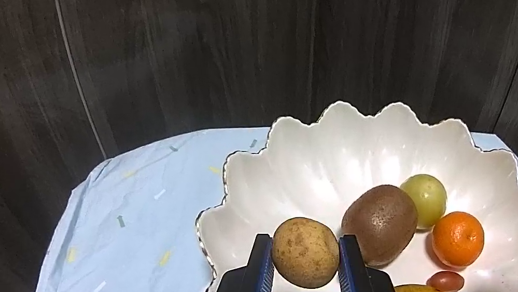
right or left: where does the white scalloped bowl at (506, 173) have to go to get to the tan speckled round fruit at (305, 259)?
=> Left.
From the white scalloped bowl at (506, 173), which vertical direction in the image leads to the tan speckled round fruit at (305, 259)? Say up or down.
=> Down.
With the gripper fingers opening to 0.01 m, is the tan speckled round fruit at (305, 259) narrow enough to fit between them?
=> No.
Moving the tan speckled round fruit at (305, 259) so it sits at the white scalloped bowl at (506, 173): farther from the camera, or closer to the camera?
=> Farther.
